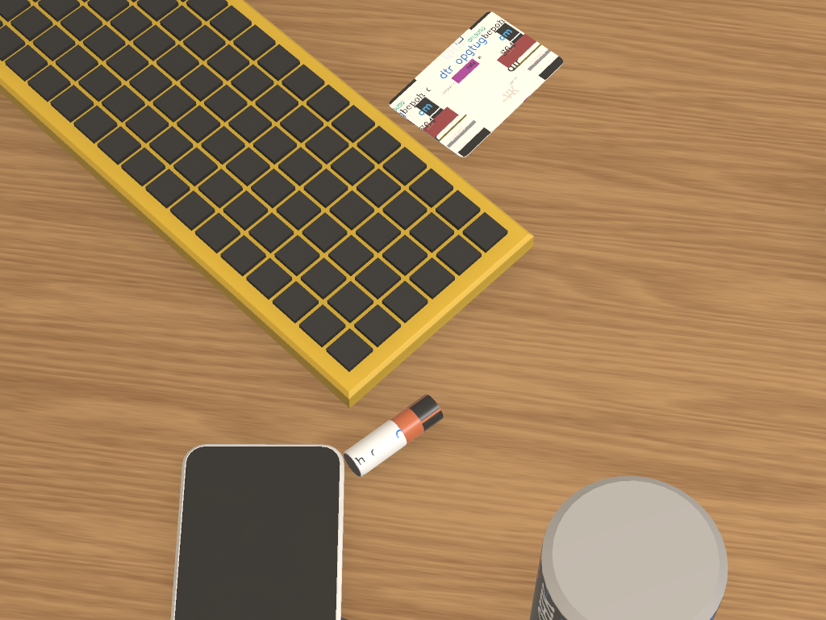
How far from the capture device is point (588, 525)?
0.701 metres

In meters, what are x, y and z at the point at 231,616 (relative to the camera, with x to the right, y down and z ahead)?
(-0.082, 0.137, 0.789)

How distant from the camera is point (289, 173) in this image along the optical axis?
2.950ft

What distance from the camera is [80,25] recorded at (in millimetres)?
947

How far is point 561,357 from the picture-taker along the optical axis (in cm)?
86.5

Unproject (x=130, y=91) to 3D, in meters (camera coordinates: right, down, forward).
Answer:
(-0.149, -0.115, 0.925)

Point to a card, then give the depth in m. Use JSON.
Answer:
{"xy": [476, 84], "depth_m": 0.948}

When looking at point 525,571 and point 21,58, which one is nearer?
point 525,571

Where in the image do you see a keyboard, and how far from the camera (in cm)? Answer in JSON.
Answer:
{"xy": [261, 173], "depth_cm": 90.1}

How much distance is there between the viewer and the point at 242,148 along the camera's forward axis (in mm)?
910

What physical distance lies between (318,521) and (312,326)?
0.325 feet

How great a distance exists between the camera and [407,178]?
897 millimetres

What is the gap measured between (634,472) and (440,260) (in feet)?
0.471

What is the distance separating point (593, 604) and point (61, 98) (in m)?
0.415

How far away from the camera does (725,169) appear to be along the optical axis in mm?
921

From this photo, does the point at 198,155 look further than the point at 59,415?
Yes

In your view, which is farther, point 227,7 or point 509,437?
point 227,7

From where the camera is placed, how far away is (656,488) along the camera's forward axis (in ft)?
2.326

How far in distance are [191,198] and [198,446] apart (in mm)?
135
